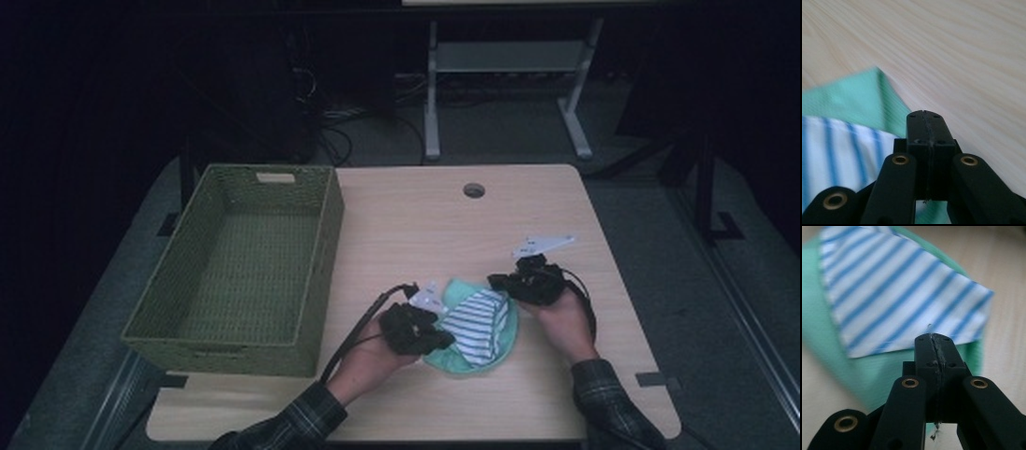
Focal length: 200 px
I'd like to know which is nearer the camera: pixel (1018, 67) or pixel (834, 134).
Pixel (834, 134)
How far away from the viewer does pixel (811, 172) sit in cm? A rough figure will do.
13 cm
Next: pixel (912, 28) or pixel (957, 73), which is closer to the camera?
Pixel (957, 73)
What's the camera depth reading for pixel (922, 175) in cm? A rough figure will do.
7 cm
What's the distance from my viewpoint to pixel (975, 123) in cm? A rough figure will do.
15 cm
